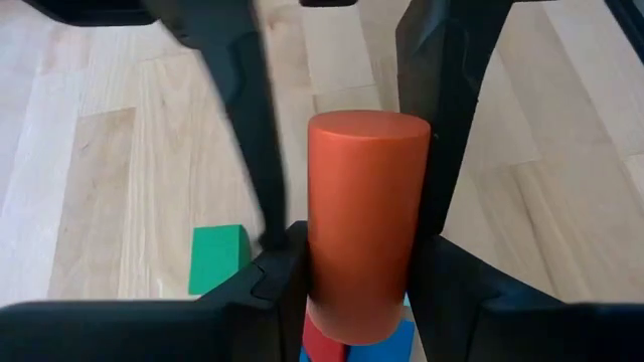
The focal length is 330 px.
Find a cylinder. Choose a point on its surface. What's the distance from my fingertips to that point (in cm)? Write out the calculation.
Where the fingertips would meet: pixel (355, 241), depth ≈ 11.0 cm
Cylinder: pixel (367, 144), depth ≈ 6.7 cm
Forward = object depth − fingertip depth = 6.7 − 11.0 = -4.3 cm
Right of the fingertips ≈ -0.1 cm
Down from the fingertips ≈ -2.7 cm
Straight-line distance = √(forward² + right² + down²) = √((-4.3)² + (-0.1)² + (-2.7)²) = 5.1 cm
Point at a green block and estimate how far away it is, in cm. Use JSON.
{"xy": [219, 241], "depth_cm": 18.6}
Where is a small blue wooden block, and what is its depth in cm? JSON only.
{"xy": [400, 340], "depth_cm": 15.9}
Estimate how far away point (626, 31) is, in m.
0.234
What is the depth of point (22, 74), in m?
0.279
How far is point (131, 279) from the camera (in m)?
0.205
